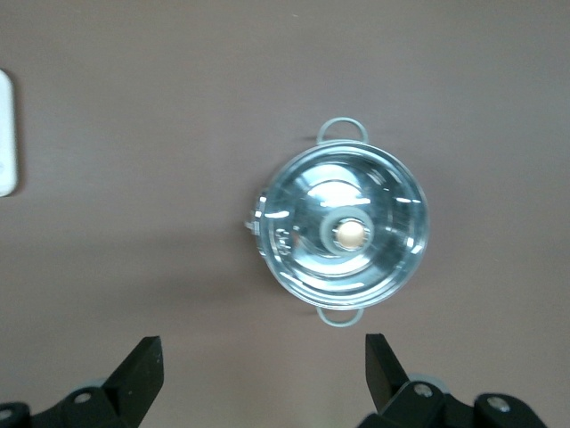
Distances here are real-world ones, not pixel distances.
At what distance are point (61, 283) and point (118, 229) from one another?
0.15 metres

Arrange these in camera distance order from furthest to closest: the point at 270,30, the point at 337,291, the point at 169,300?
1. the point at 169,300
2. the point at 270,30
3. the point at 337,291

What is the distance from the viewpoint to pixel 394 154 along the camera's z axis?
608 millimetres

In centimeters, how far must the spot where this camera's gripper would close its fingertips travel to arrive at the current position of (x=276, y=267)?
33.5

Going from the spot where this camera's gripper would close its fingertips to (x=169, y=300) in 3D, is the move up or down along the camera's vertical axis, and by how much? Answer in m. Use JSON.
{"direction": "down", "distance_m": 0.097}

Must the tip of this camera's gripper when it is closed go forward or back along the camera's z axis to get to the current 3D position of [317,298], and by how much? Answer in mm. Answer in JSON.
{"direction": "forward", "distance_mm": 341}

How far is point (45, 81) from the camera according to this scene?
58.4cm

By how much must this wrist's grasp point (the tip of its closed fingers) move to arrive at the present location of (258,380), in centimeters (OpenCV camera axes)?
(-4.3, 25.3, 48.7)

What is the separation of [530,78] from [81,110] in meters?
0.78

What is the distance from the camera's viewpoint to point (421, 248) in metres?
0.51

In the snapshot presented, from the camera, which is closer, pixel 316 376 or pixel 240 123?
pixel 240 123

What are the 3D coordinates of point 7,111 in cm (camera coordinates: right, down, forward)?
(-48.0, -17.8, 58.7)

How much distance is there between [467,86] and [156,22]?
1.786ft

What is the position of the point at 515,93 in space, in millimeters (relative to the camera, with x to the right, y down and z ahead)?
(400, -214, 598)

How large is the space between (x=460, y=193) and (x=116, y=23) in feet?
2.19

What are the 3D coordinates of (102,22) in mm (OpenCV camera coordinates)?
(-311, -325, 575)

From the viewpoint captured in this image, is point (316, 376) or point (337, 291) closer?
point (337, 291)

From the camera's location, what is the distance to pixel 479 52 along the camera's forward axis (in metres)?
0.59

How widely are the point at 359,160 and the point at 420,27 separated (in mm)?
272

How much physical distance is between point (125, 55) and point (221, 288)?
17.19 inches

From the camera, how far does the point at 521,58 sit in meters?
0.59

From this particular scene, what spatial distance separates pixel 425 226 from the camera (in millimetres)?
507

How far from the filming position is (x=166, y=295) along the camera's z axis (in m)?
0.63

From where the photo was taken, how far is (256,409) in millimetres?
657

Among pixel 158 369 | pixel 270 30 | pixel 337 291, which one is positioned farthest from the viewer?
pixel 270 30

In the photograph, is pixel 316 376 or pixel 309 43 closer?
pixel 309 43

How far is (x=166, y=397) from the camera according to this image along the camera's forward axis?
0.65m
